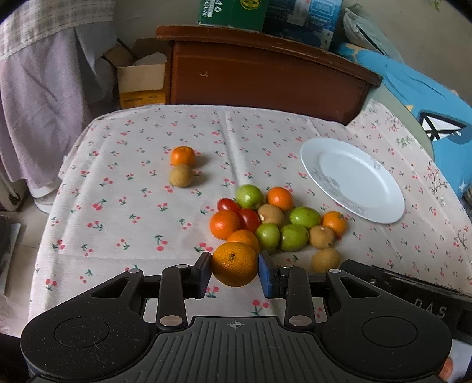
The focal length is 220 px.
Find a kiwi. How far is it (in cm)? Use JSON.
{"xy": [180, 174], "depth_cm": 24.4}
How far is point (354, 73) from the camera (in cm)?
36.8
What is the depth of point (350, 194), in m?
0.30
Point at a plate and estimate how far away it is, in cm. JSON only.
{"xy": [345, 172], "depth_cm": 33.9}
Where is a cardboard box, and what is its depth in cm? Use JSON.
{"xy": [236, 13], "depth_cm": 27.5}
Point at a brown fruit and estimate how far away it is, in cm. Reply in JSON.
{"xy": [321, 236], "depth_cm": 21.4}
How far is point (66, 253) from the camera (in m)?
0.17
